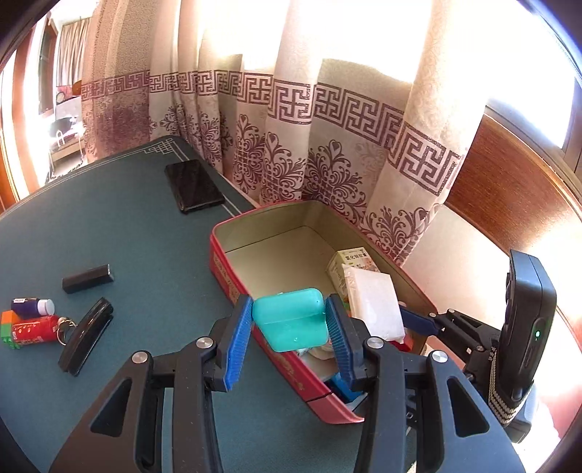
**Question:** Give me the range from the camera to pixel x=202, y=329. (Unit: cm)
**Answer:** 21.3cm

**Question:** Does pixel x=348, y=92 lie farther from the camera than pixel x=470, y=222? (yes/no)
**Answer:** yes

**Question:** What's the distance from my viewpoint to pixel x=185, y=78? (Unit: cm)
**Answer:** 31.5cm

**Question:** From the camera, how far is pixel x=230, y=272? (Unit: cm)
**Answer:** 20.6cm

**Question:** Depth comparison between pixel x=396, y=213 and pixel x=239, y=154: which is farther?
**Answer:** pixel x=239, y=154

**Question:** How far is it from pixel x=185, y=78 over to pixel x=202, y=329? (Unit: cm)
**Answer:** 44.3cm

